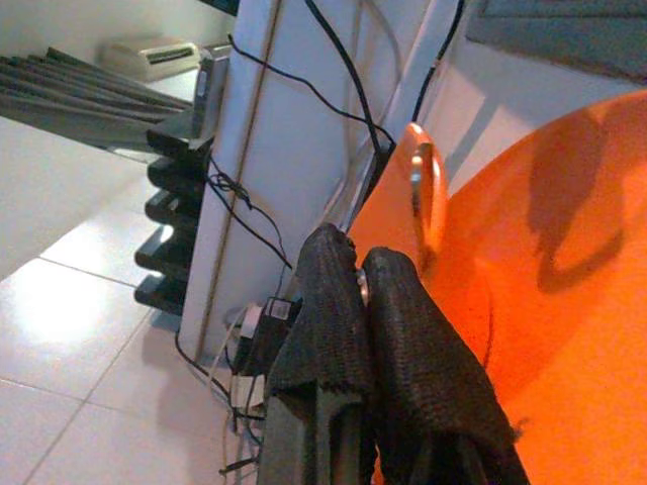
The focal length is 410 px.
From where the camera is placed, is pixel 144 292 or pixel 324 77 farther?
pixel 144 292

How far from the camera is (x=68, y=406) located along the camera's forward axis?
67.1 cm

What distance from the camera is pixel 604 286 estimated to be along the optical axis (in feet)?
0.44

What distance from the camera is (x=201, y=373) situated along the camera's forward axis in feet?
2.51

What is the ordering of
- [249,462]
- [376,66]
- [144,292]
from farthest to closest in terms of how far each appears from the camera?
[144,292], [249,462], [376,66]

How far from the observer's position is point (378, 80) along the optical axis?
0.49 meters

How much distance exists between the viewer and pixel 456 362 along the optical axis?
62 mm

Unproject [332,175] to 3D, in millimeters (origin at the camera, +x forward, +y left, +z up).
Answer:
(549, -9, 98)

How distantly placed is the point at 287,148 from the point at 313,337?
1.621ft

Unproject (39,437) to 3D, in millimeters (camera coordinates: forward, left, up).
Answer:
(631, 435, -286)

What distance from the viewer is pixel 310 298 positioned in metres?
0.07

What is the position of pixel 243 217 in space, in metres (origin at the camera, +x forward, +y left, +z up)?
(0.600, 0.119, 0.045)

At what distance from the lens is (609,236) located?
14.0 cm

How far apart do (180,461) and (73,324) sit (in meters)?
0.34

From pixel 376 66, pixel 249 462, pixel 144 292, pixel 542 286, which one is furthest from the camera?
pixel 144 292

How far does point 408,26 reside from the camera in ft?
1.51

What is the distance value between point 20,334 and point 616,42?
919mm

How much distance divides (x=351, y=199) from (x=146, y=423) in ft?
1.63

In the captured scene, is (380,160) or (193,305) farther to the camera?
(193,305)

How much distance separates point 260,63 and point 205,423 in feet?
1.89

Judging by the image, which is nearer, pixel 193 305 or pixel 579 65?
pixel 579 65

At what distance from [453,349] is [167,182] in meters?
0.65

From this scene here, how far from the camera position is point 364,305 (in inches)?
3.08
